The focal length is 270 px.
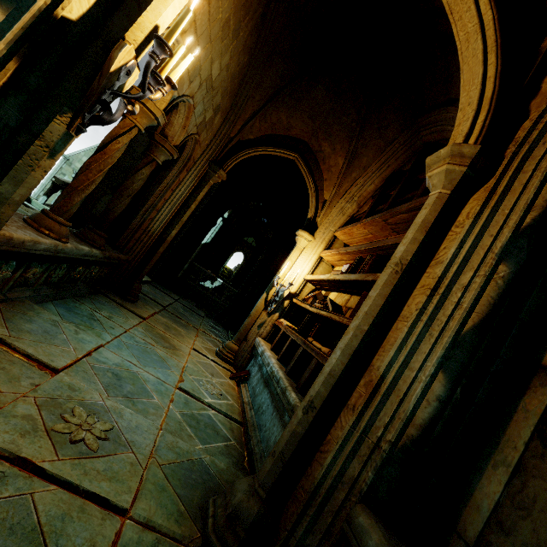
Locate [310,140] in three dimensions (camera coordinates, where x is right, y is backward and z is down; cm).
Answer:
(83, -610, -296)

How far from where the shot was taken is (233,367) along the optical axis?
556cm

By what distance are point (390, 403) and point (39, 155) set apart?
2538 millimetres

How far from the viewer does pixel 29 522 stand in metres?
1.29

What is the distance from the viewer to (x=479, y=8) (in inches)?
83.4

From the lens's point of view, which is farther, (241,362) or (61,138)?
(241,362)

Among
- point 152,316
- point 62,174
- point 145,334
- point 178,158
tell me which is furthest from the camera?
point 62,174

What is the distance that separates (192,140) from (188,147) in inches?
7.0

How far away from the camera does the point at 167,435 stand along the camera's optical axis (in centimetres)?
242

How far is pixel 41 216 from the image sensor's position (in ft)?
9.29

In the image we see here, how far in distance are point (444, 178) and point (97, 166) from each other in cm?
338

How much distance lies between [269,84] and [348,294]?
4.21m

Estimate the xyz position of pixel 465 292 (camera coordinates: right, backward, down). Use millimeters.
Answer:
(1215, -1732, 122)

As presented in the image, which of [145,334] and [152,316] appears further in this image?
[152,316]

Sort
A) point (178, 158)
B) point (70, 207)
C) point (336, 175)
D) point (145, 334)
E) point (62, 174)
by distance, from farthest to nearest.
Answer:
point (62, 174) > point (336, 175) > point (178, 158) > point (145, 334) > point (70, 207)

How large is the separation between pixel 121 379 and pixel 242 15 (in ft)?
15.1

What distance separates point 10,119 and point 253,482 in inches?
106

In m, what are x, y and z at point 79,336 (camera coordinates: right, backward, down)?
(-2.15, -3.02, 0.69)

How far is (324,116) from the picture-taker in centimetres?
580

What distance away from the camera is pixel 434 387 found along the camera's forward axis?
160cm

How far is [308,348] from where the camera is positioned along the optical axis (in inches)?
138

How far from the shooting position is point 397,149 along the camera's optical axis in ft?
16.0

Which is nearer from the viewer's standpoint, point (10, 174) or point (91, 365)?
point (10, 174)
